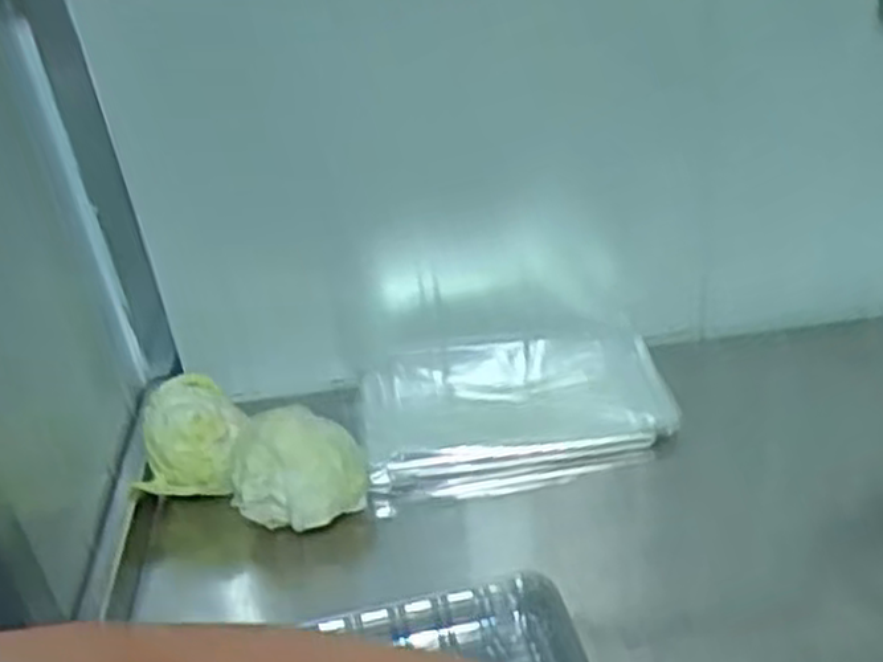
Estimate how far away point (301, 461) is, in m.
0.84
